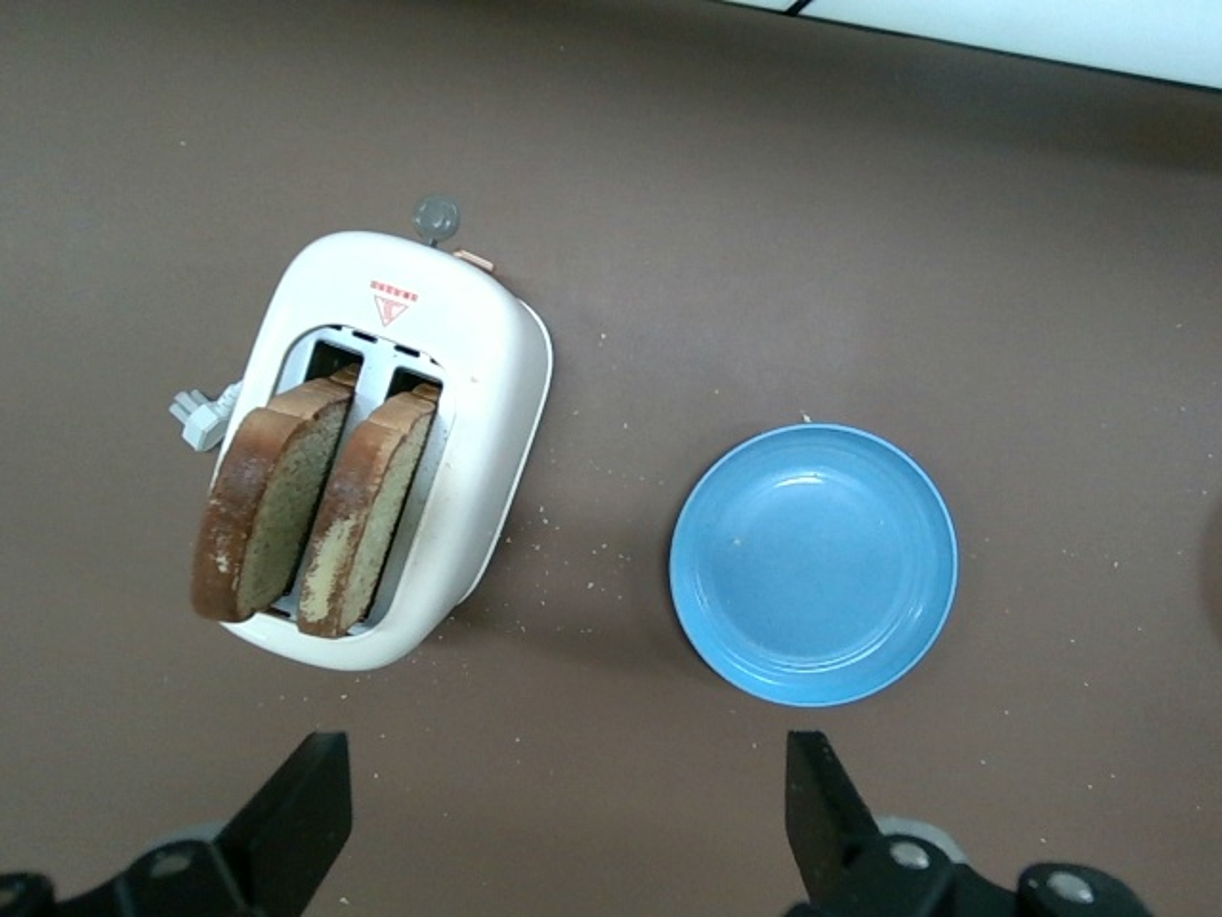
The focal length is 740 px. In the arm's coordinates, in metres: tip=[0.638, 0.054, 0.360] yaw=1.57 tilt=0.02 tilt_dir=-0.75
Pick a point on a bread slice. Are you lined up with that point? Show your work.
Bread slice: at (375, 469)
Where the gripper would land: (609, 502)
Error right in the picture ≈ -0.087 m
Error up in the picture ≈ 0.050 m
Picture right, in the arm's axes = (cos(yaw), sin(yaw)) = (cos(1.57), sin(1.57)) = (0.001, 1.000)
Picture up, in the arm's axes = (-sin(yaw), cos(yaw)) = (-1.000, 0.001)
Move = error right × picture right + error up × picture up = -0.087 × (0.001, 1.000) + 0.050 × (-1.000, 0.001) = (-0.050, -0.087) m
New position = tip + move = (0.638, 0.054) + (-0.050, -0.087) = (0.588, -0.033) m
Length of the move = √((-0.050)² + (-0.087)²) = 0.100 m
Lined up (within 0.02 m)? 0.100 ≥ 0.02, so no
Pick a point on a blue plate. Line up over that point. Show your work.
Blue plate: at (812, 549)
Where the gripper would land: (609, 502)
Error right in the picture ≈ 0.143 m
Error up in the picture ≈ -0.035 m
Picture right, in the arm's axes = (cos(yaw), sin(yaw)) = (cos(1.57), sin(1.57)) = (0.001, 1.000)
Picture up, in the arm's axes = (-sin(yaw), cos(yaw)) = (-1.000, 0.001)
Move = error right × picture right + error up × picture up = 0.143 × (0.001, 1.000) + (-0.035) × (-1.000, 0.001) = (0.035, 0.143) m
New position = tip + move = (0.638, 0.054) + (0.035, 0.143) = (0.673, 0.197) m
Length of the move = √(0.035² + 0.143²) = 0.147 m
Lined up before moving (within 0.02 m)? 0.147 ≥ 0.02, so no
